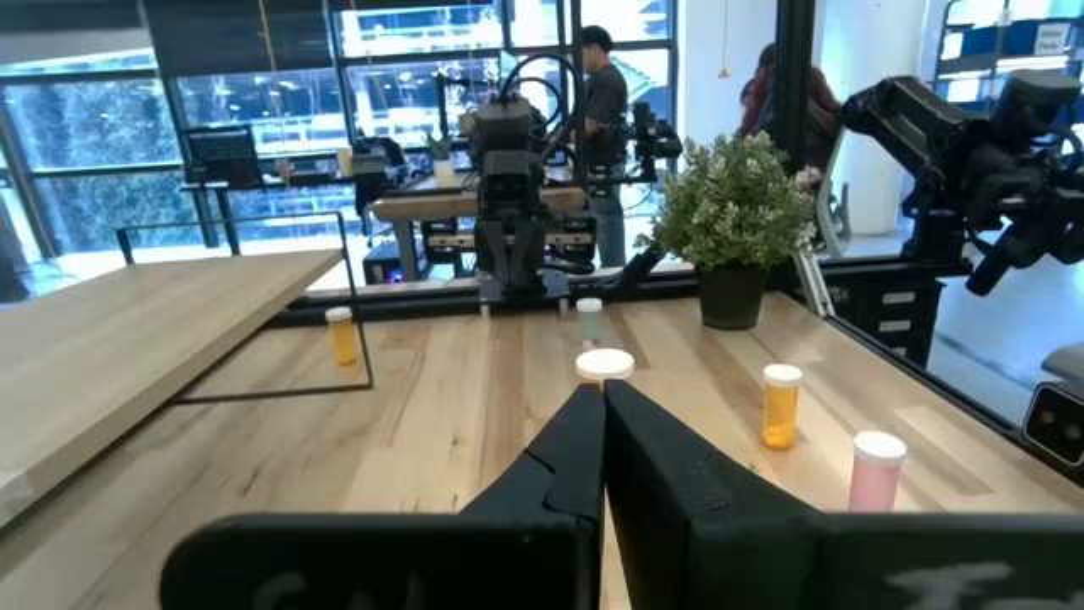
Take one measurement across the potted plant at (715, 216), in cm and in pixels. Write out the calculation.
Real size ≈ 14.8 cm
Edges: (666, 185), (783, 260)
Apparent size = √((783 − 666)² + (260 − 185)²) = 139 px
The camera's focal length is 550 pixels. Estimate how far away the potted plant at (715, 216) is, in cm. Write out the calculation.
Distance = focal length × real size ÷ apparent size = 550 × 14.8 ÷ 139 = 58.6 cm
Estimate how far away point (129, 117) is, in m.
3.710
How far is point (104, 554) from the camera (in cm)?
35.5
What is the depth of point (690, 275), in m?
0.793
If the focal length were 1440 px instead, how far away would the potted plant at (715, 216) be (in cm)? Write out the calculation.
Distance = focal length × real size ÷ apparent size = 1440 × 14.8 ÷ 139 = 153.3 cm
